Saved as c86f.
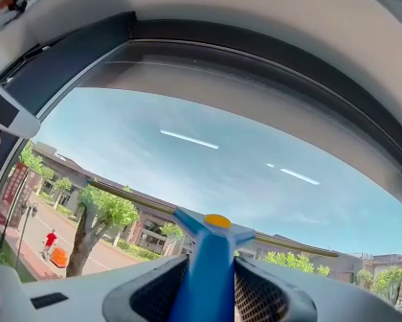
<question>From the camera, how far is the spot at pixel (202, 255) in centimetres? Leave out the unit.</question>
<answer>6.7</answer>
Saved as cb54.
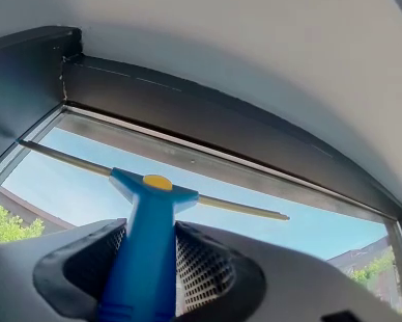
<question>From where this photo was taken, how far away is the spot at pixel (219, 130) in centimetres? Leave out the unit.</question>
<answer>23.7</answer>
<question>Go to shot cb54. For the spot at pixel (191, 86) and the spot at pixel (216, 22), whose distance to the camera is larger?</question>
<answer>spot at pixel (191, 86)</answer>
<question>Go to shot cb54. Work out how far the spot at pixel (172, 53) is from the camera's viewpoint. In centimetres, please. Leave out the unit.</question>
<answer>18.4</answer>
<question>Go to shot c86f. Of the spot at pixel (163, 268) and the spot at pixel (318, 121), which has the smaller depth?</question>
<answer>spot at pixel (163, 268)</answer>
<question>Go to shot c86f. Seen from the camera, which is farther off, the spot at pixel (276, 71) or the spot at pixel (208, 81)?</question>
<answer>spot at pixel (208, 81)</answer>
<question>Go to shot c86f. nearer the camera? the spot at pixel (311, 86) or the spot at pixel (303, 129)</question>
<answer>spot at pixel (311, 86)</answer>
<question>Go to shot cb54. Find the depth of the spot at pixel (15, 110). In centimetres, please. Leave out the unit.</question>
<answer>8.7</answer>
